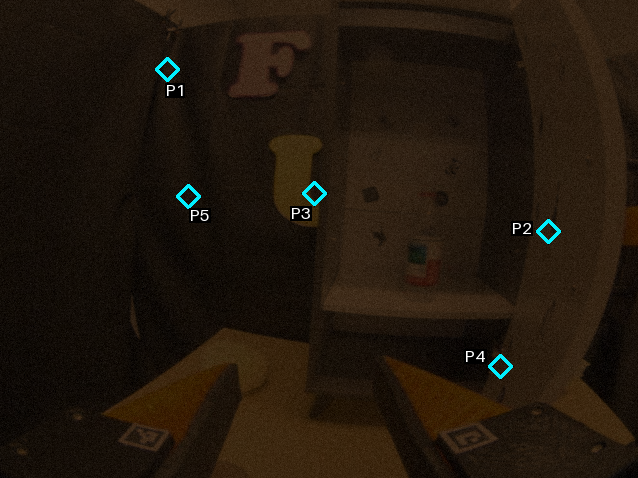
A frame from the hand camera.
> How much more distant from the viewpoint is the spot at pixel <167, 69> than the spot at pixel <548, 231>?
The spot at pixel <167, 69> is farther by 21.9 inches.
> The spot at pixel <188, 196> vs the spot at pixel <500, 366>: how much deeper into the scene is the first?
Approximately 20.6 inches.
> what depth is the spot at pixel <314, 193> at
36.3 inches, roughly.
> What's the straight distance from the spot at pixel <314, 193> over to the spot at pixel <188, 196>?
I get 16.9 inches.
